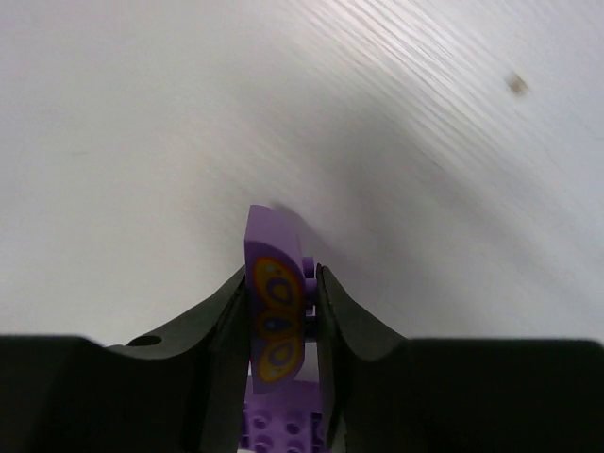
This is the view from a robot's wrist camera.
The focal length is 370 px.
I'm trying to tell which is farther from the camera, the spot at (x=34, y=292) or the spot at (x=275, y=360).
the spot at (x=34, y=292)
Could you tell me how far apart the spot at (x=408, y=158) and the spot at (x=111, y=32) really are in centimeters?
~12.6 cm
Let me know the depth of the spot at (x=382, y=77). I need it in centimeters.
~13.3 cm
Is the camera more than 30 cm away from the spot at (x=353, y=49)?
no
Tell me the distance between the camera and the spot at (x=111, y=32). I need it in centimeters.
~14.5 cm
